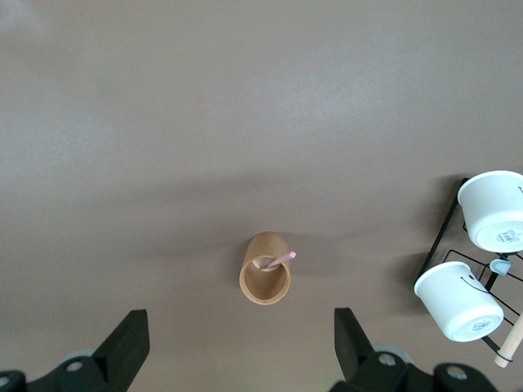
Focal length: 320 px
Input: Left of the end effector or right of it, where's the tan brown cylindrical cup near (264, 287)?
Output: right
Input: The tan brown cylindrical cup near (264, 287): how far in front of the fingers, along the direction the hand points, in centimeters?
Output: 36.3
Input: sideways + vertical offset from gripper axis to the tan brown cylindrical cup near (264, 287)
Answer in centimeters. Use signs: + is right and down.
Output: 1.6, 13.8
